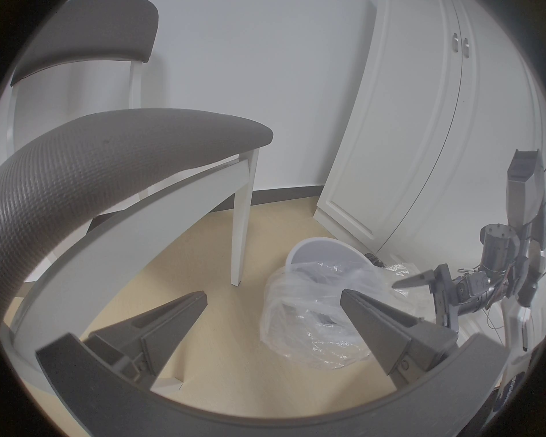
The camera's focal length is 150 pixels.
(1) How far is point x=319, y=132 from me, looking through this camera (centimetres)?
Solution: 77.0 centimetres
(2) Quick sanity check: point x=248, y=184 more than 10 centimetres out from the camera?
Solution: Yep
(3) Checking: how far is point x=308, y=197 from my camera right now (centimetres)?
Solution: 107.0 centimetres
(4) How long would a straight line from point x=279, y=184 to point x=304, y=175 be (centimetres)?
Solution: 19.8 centimetres
